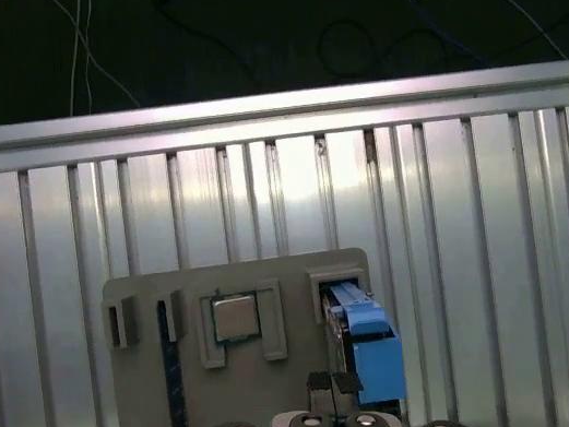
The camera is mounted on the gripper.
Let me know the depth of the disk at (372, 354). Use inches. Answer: ~7.2 inches
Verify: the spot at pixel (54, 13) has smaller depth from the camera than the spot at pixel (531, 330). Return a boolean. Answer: False
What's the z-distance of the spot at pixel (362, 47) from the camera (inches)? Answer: ~47.2 inches
